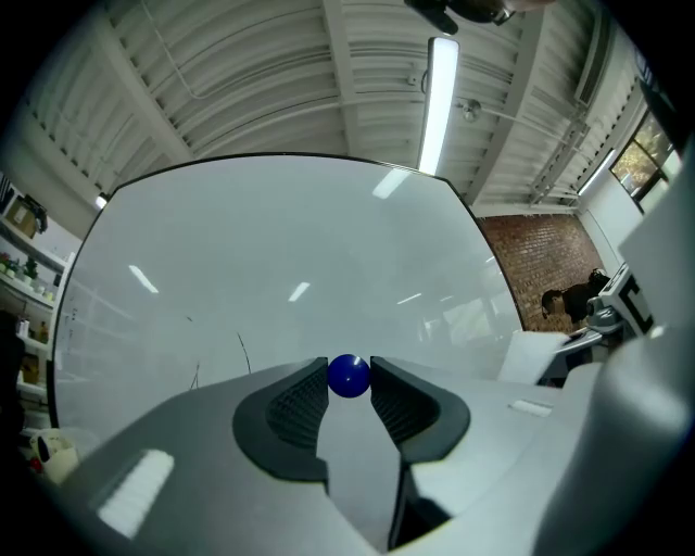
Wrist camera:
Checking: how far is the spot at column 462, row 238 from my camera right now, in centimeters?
Roughly 33.3 cm from the viewpoint.
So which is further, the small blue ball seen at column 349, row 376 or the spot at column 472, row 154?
The spot at column 472, row 154 is further.
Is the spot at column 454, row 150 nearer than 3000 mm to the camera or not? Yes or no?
yes
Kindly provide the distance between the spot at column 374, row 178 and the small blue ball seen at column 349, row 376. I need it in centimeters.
Close to 40.2 cm.
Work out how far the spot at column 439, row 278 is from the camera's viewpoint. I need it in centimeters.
I'd say 25.7 cm.
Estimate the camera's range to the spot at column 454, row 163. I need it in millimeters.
Around 1564 mm.
